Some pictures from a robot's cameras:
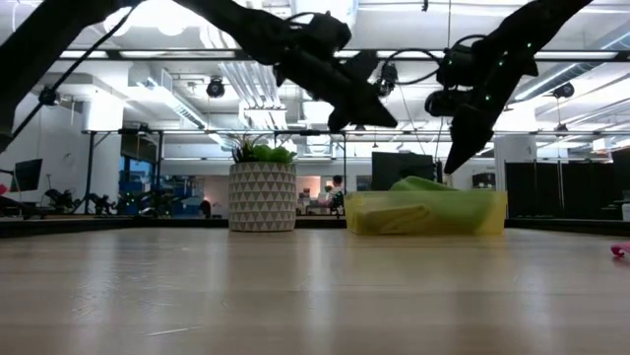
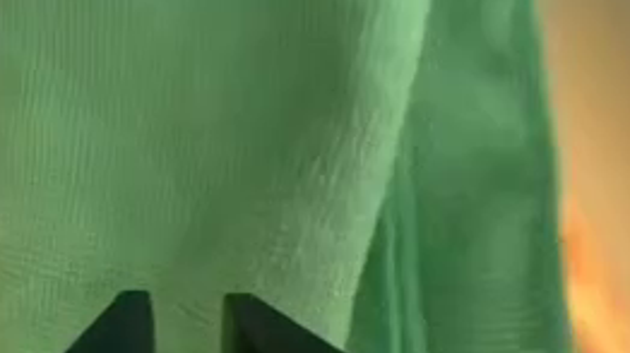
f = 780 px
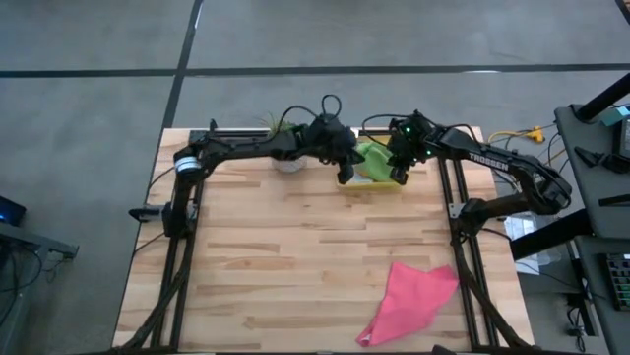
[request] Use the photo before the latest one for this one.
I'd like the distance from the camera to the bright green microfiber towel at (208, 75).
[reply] Roughly 5.5 inches.
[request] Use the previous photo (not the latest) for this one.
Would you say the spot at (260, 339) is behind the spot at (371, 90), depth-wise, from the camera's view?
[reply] No.
